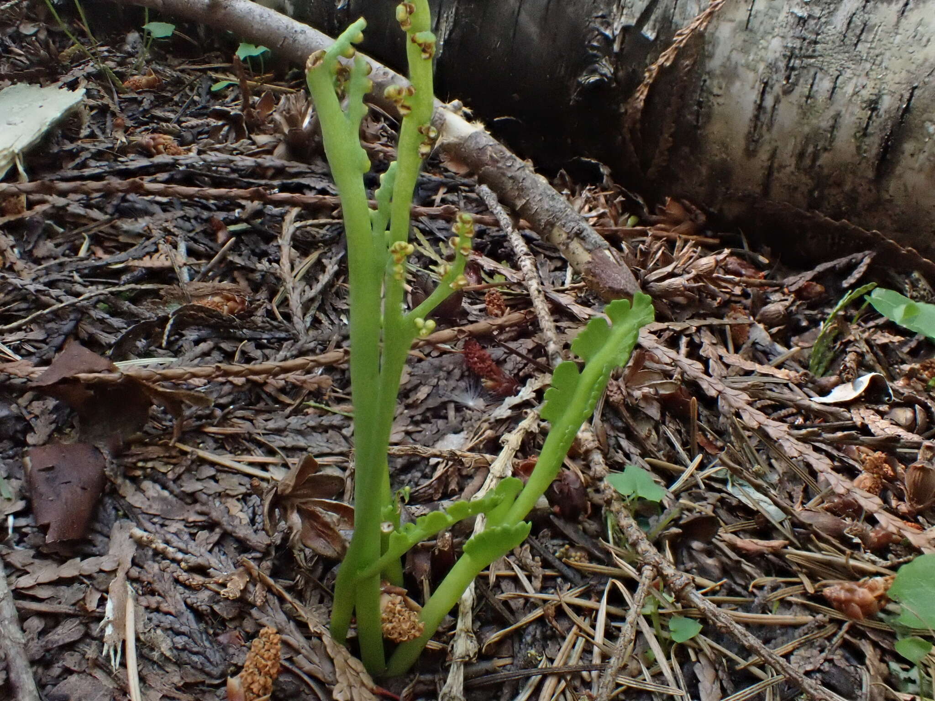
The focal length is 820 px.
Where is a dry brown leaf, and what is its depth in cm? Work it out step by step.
Location: (108, 398)
Edge pixels: (39, 376), (207, 404)
Size in pixels = √((207 - 39)² + (404 - 376)²) = 170 px
Actual size ≈ 2.7 cm
Depth = focal length × actual size / size in pixels = 820 × 2.7 / 170 = 13.0 cm
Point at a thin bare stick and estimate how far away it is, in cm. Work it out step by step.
Location: (527, 275)
Edge pixels: (484, 185), (561, 361)
Size in pixels = √((561 - 484)² + (361 - 185)²) = 192 px
Actual size ≈ 3.7 cm
Depth = focal length × actual size / size in pixels = 820 × 3.7 / 192 = 15.8 cm
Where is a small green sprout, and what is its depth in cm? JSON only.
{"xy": [636, 483], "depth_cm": 13.0}
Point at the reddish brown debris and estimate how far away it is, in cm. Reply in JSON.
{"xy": [859, 596], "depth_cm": 12.2}
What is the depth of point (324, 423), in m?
0.139
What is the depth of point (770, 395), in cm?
15.4
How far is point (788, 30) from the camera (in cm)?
18.3
